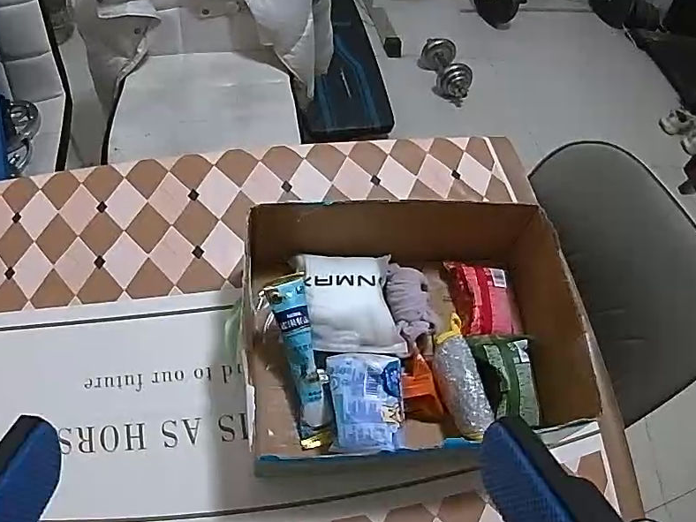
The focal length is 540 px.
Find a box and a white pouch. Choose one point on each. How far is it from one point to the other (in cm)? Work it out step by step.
Box: pixel (511, 236), depth ≈ 59.8 cm
White pouch: pixel (350, 316), depth ≈ 52.9 cm
Difference in the image plane ≈ 22.4 cm
Depth difference = 59.8 - 52.9 = 6.9 cm
Straight-line distance = sqrt(difference in the image plane^2 + depth difference^2) = sqrt(22.4^2 + 6.9^2) = 23.4 cm
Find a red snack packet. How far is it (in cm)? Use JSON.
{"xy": [482, 296], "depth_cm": 56.7}
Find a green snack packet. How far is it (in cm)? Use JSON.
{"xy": [507, 375], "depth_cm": 50.2}
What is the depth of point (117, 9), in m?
1.100
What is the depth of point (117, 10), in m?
1.100
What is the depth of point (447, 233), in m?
0.597
